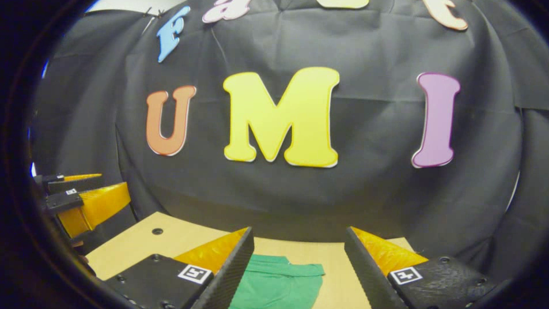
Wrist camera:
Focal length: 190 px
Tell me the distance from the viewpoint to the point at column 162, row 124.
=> around 63.9 centimeters
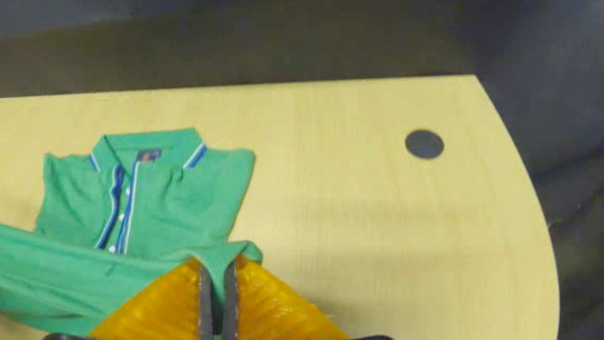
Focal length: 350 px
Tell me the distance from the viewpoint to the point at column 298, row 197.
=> around 41.0 centimeters
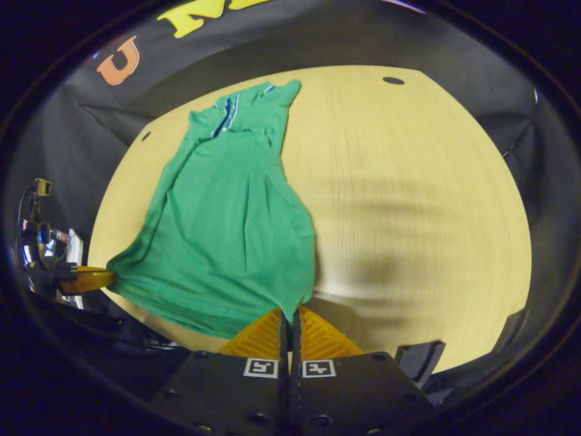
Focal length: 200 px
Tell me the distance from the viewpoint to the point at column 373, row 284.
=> around 17.0 centimeters
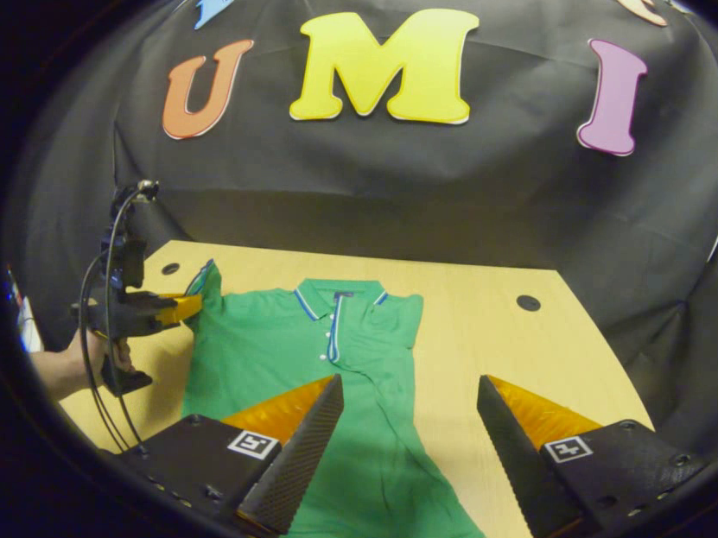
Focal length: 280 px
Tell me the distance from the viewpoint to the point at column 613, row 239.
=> around 42.9 centimeters
